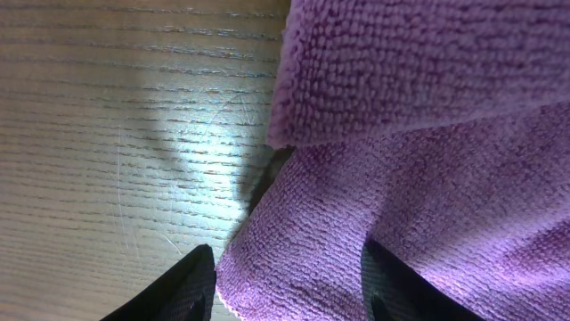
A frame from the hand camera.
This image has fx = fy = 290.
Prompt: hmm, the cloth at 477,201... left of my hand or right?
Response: Right

